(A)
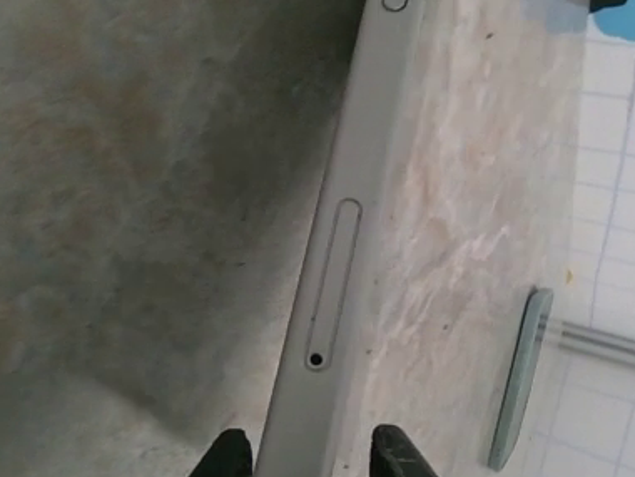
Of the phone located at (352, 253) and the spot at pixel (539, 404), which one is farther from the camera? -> the spot at pixel (539, 404)
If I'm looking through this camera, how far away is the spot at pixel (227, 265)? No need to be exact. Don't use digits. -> twelve centimetres
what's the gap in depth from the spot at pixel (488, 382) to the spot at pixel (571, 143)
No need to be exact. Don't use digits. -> eleven centimetres
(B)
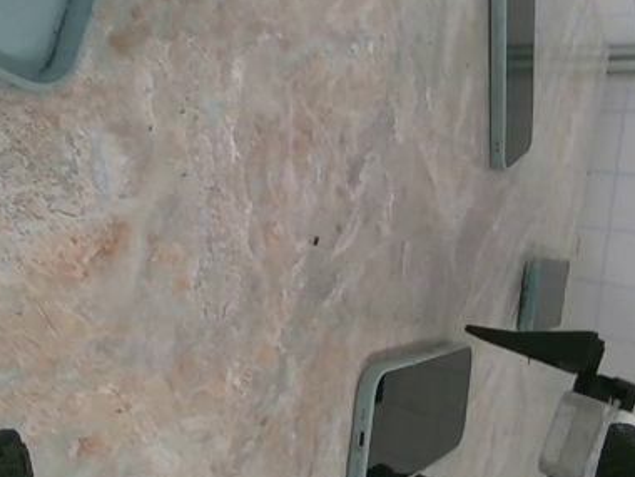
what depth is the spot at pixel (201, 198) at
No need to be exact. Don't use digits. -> twenty-three centimetres
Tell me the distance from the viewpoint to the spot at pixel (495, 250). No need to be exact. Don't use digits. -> fifty-two centimetres
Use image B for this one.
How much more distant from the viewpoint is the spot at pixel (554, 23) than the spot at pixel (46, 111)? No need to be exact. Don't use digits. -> forty-two centimetres
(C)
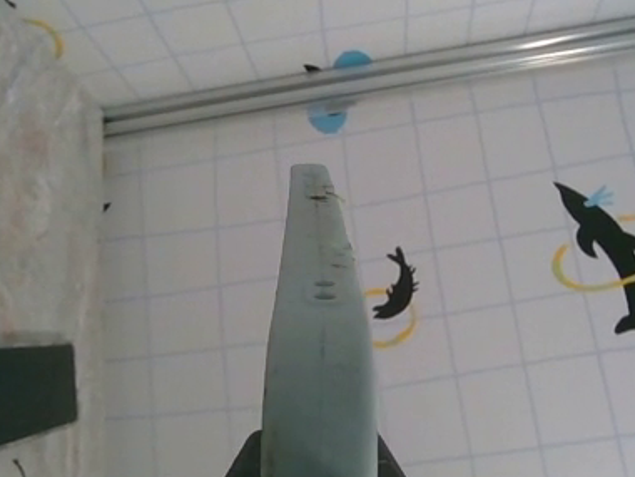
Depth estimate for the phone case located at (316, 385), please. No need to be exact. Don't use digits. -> seven centimetres
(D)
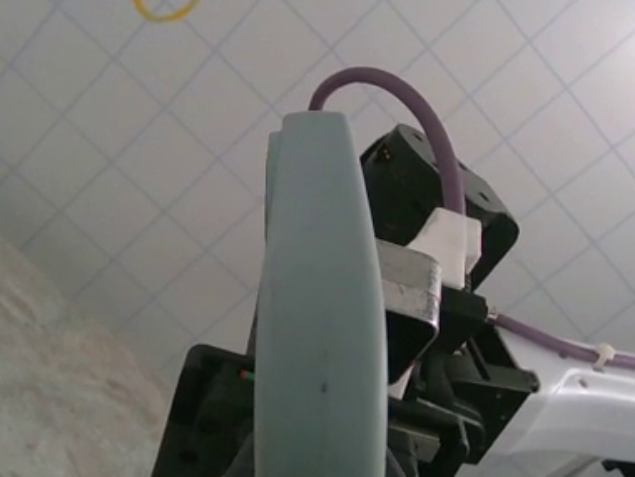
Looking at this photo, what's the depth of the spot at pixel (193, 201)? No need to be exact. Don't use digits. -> seventy-two centimetres
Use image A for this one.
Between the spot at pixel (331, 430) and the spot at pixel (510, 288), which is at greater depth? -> the spot at pixel (510, 288)
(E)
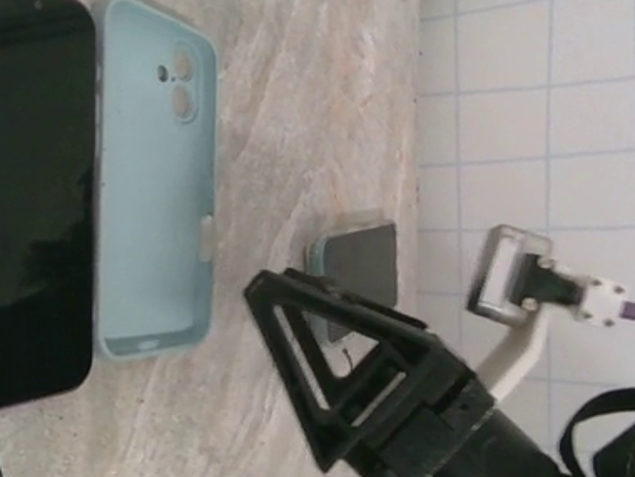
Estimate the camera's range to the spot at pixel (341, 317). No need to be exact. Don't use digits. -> twenty-six centimetres
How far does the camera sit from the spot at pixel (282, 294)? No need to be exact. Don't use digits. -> twenty-six centimetres
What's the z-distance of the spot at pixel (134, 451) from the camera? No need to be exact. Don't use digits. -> twenty-eight centimetres
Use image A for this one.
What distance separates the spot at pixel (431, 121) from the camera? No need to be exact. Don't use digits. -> twenty-one centimetres
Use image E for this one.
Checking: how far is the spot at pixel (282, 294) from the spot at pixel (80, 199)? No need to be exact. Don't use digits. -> nine centimetres
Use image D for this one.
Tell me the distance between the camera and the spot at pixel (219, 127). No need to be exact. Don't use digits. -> sixty-nine centimetres
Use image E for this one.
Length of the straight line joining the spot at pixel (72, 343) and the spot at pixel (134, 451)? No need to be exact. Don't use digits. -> seven centimetres
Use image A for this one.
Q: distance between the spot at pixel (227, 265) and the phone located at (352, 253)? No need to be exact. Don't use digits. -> four centimetres
